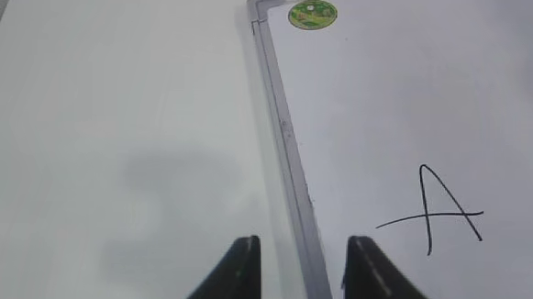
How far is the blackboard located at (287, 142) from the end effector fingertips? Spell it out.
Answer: Twenty-seven centimetres.
